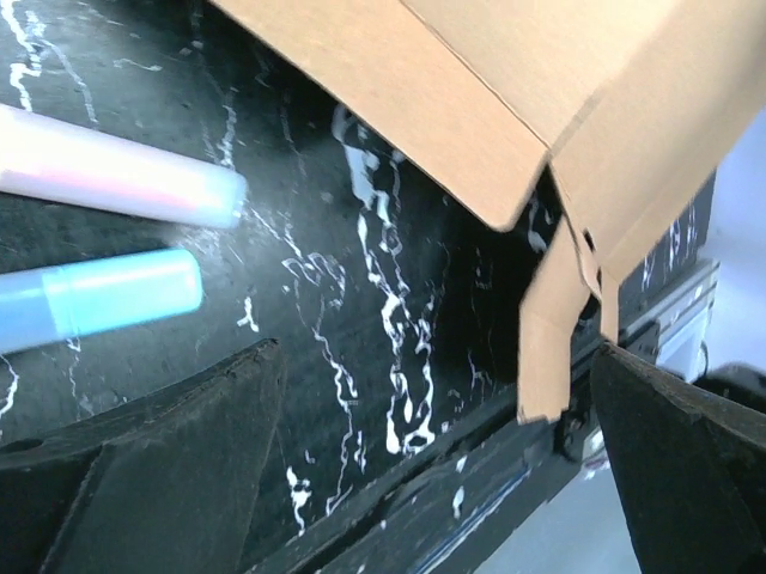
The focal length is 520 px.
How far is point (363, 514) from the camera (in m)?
0.313
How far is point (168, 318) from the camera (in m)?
0.199
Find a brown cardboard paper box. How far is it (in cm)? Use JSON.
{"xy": [473, 114], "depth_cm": 19.0}
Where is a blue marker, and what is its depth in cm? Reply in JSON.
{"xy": [14, 311], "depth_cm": 15.0}
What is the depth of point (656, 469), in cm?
10.4
